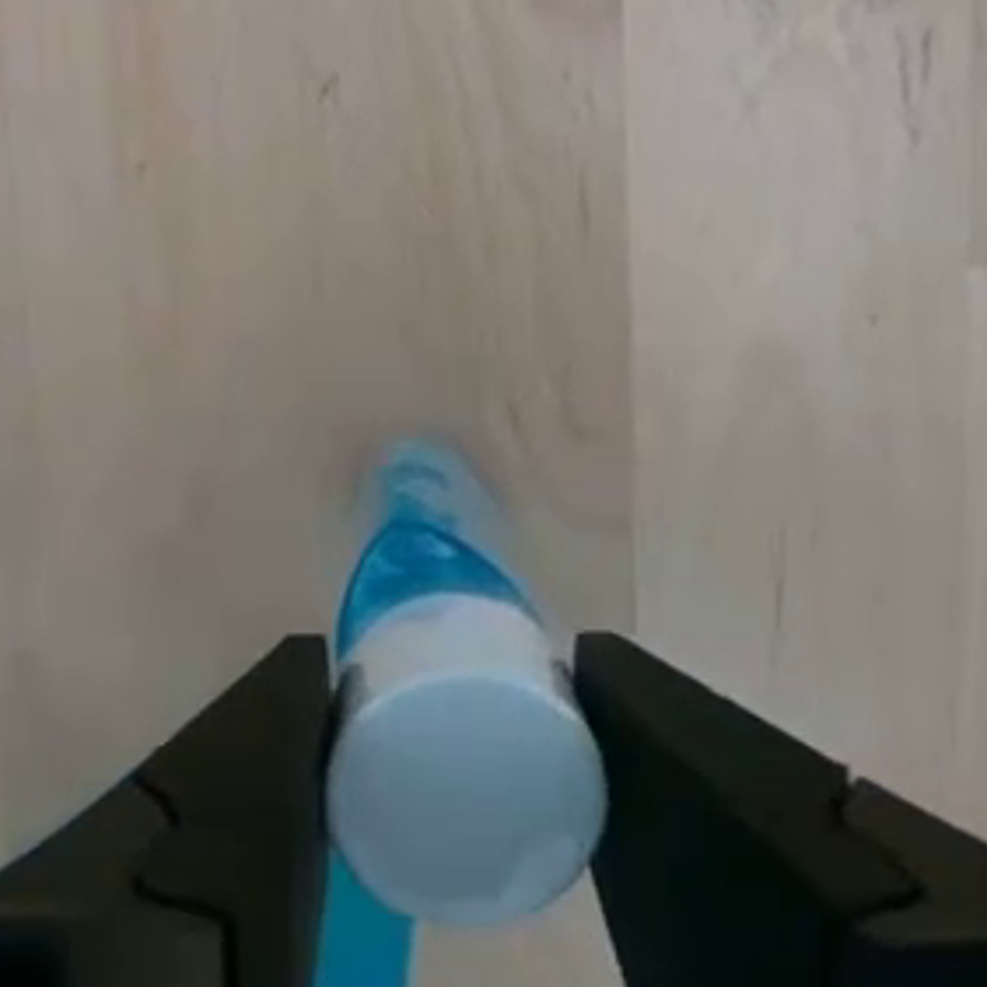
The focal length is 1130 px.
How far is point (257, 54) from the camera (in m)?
0.171
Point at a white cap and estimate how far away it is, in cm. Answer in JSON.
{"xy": [467, 771], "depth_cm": 8.7}
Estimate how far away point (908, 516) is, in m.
0.168
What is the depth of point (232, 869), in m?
0.062
